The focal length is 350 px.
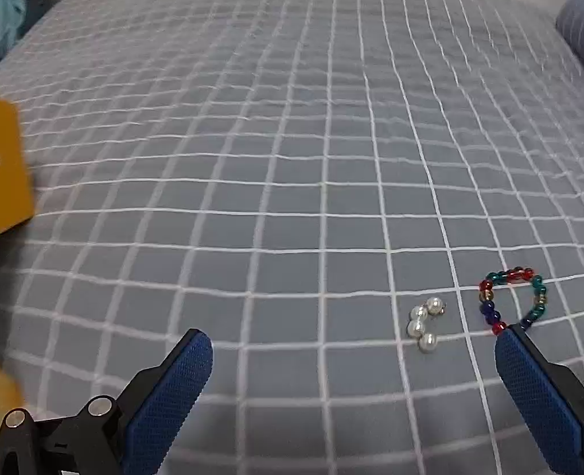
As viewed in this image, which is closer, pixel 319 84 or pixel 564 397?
pixel 564 397

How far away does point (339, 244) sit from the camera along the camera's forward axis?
0.871 ft

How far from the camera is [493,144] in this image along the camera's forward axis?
36.0 centimetres

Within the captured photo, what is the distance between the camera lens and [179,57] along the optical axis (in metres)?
0.504

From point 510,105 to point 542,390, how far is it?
1.632 feet

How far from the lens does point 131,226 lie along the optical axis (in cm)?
27.9

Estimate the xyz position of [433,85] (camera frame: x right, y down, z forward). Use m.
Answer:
(0.197, -0.220, 0.444)

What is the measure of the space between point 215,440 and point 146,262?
14.0cm

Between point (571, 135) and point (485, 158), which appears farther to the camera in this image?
point (571, 135)

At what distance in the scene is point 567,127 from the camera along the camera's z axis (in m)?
0.396

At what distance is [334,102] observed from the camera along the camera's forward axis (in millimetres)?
402

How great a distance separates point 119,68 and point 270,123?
1.112 ft

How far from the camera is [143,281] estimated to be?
24.4 centimetres

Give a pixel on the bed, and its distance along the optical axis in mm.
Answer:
[298, 117], 380 mm

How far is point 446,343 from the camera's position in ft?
0.688

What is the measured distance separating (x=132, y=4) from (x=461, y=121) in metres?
0.786

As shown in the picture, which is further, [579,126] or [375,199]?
[579,126]

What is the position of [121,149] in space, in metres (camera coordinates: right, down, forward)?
(-0.193, -0.095, 0.353)
